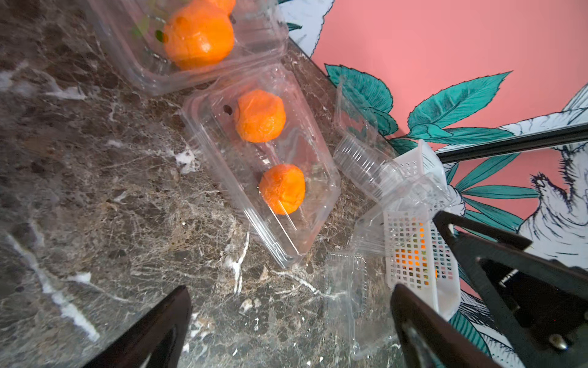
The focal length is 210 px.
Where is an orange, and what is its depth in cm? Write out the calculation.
Position in the image: (282, 187)
Edge pixels: (271, 167), (297, 207)
Size in pixels = sqrt((297 - 271)**2 + (207 - 167)**2) = 48 px
Actual size ~ 5.4 cm
Distance = focal length * actual size / size in pixels = 210 * 5.4 / 48 = 23.6 cm
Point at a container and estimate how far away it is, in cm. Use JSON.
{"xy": [239, 160], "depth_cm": 24.5}
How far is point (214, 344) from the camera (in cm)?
19.7
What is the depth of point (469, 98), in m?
0.487
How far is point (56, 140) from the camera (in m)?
0.142
